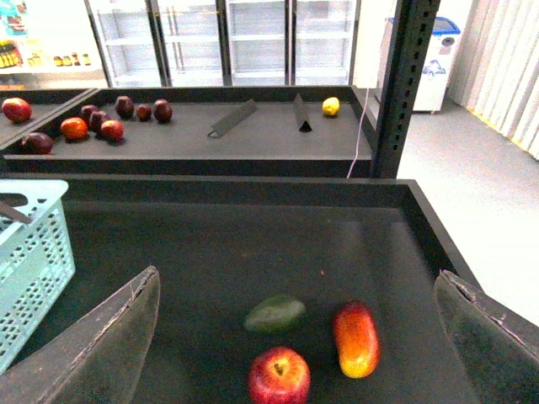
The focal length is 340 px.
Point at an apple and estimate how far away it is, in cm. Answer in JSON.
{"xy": [278, 375], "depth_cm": 41.3}
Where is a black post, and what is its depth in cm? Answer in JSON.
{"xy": [395, 83], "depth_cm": 70.2}
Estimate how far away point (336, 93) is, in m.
1.468
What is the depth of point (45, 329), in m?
0.537
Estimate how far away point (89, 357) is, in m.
0.067
